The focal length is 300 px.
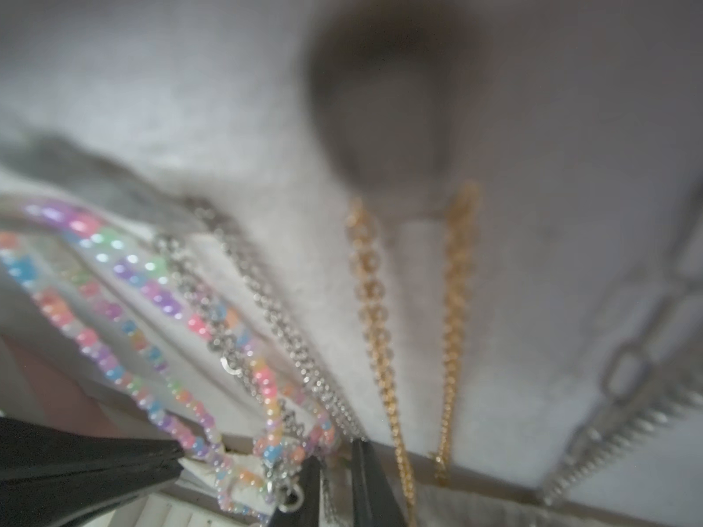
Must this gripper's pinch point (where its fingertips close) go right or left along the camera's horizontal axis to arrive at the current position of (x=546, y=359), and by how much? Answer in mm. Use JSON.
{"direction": "right", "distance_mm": 41}

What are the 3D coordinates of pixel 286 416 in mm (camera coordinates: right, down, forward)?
(-20, 43, 86)

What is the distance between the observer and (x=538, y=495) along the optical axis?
0.09 m

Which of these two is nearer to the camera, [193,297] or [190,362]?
[193,297]

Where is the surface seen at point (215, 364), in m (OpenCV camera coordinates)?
(-0.042, 0.029, 0.087)

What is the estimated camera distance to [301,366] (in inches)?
2.94

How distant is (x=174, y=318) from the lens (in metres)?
0.07

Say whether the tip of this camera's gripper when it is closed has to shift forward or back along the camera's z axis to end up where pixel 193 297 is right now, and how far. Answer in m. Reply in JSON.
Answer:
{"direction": "back", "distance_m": 0.031}

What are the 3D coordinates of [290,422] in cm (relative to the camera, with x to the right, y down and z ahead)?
(-1.9, 4.6, 8.7)

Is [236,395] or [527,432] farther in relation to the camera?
[236,395]

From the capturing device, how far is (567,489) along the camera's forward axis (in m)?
0.08

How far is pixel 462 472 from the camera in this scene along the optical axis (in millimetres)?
91

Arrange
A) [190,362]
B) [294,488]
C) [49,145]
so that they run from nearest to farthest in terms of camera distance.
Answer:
[49,145]
[294,488]
[190,362]

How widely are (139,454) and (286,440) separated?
2.37 inches

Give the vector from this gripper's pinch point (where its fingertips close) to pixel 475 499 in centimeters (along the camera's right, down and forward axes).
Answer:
(4.4, 1.4, 0.0)

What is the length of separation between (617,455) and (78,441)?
152 millimetres

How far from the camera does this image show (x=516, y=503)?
0.09 m

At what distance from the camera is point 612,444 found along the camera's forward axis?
0.07 meters

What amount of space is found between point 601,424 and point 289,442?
0.08 metres

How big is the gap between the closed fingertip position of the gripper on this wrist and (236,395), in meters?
0.04

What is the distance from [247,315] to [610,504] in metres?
0.11

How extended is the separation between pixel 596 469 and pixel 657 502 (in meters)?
0.02

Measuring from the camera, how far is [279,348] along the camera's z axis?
73 mm

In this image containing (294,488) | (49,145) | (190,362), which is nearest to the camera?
(49,145)

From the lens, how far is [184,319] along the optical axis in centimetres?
7.0

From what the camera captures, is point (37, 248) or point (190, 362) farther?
point (190, 362)

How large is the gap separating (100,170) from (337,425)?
0.272ft
